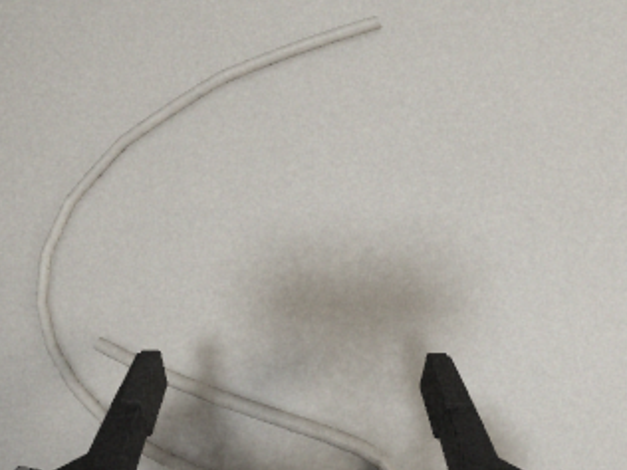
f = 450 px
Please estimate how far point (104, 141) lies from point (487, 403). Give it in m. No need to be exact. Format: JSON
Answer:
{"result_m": 0.21}
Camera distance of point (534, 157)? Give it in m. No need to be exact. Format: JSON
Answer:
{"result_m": 0.17}
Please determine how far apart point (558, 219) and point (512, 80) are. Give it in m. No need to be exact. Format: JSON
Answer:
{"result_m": 0.06}
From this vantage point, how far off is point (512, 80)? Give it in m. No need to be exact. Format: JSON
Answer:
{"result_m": 0.18}
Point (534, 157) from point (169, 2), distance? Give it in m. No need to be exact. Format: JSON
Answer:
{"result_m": 0.20}
